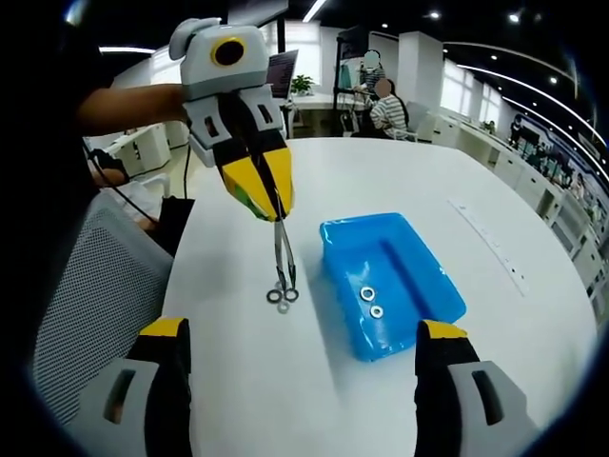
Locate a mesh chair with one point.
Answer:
(86,305)

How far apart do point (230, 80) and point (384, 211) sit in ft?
1.067

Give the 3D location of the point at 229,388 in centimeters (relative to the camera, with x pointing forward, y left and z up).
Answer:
(14.4, 7.5, -15.4)

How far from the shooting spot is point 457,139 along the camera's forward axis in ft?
6.700

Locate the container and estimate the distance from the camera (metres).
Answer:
(400, 253), 0.264 metres

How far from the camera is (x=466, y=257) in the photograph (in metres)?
0.266

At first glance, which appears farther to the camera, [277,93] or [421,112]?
[421,112]

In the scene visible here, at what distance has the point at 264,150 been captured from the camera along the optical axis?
13.4 cm

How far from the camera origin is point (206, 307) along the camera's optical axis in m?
0.212

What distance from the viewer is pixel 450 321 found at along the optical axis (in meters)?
0.146

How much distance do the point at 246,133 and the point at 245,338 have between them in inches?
7.88

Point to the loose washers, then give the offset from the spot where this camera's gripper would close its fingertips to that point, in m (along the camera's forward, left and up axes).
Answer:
(283, 296), offset (0.104, 0.031, -0.014)

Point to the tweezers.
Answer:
(284, 253)

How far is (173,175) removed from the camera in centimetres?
220.0

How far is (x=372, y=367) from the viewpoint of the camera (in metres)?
0.164

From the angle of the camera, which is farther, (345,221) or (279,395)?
(345,221)

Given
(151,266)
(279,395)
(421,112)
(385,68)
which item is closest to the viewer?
(279,395)

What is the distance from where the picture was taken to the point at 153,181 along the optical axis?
798 millimetres

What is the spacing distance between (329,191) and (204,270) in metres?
0.277

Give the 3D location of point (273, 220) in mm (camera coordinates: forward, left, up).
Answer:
(131, 21, 8)

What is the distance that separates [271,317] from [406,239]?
0.198m
